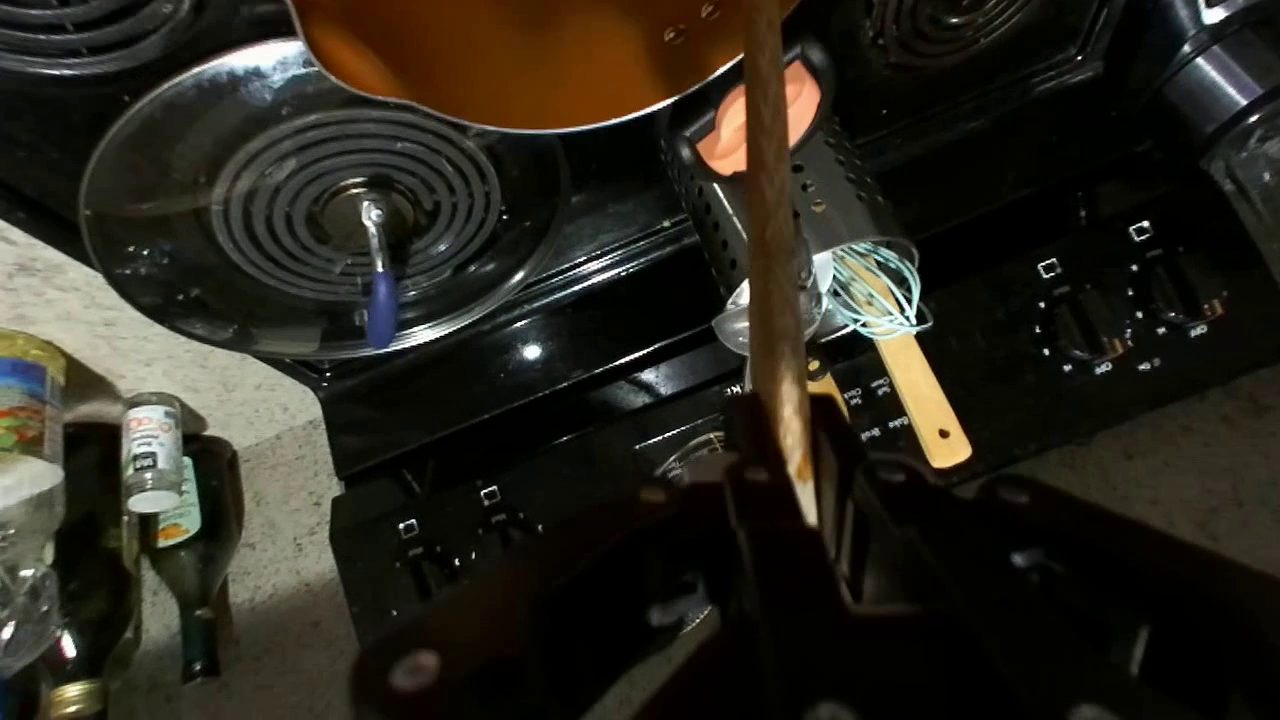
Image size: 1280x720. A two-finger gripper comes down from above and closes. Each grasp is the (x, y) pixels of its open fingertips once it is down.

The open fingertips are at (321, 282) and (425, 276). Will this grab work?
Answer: Yes

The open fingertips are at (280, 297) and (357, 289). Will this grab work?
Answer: No

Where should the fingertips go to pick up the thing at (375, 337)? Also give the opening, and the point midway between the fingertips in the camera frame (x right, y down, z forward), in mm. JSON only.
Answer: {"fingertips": [[344, 277], [406, 273]], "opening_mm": 38, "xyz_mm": [-174, -55, 473]}

